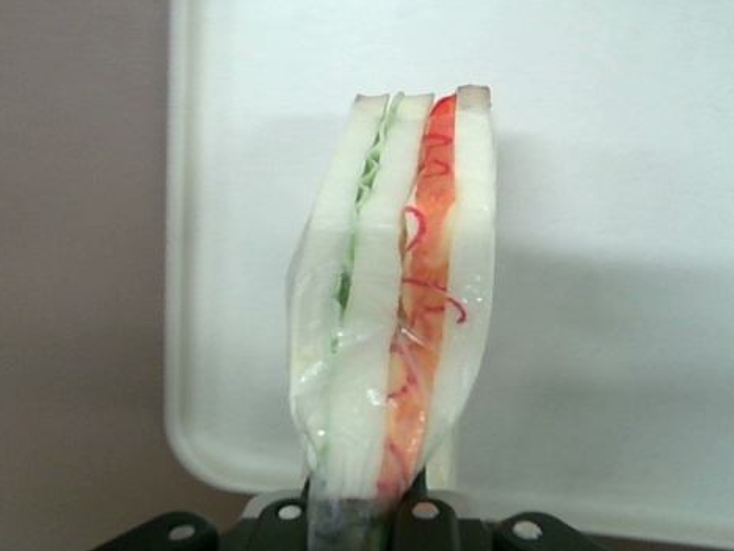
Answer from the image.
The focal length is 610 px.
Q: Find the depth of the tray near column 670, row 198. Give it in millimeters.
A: 253 millimetres
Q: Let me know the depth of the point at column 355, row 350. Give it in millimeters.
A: 135 millimetres
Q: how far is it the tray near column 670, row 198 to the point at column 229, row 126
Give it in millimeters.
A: 195 millimetres
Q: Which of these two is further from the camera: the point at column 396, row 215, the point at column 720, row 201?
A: the point at column 720, row 201
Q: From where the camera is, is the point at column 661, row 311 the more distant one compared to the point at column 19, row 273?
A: no
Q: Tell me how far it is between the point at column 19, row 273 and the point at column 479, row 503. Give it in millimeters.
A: 247 millimetres
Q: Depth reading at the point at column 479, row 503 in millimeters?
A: 295 millimetres
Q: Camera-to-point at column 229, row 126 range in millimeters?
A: 272 millimetres
